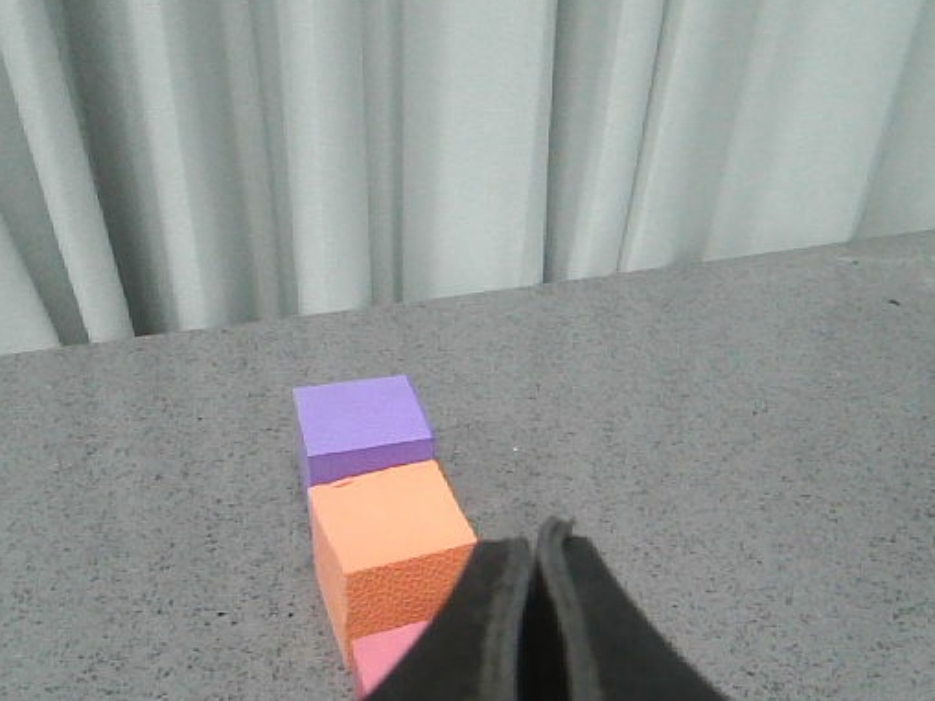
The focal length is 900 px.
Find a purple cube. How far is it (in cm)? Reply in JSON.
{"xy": [367, 425], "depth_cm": 45.1}
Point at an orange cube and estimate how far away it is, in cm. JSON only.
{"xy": [391, 530], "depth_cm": 38.8}
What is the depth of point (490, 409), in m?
0.57
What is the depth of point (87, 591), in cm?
43.0
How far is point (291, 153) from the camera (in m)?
0.62
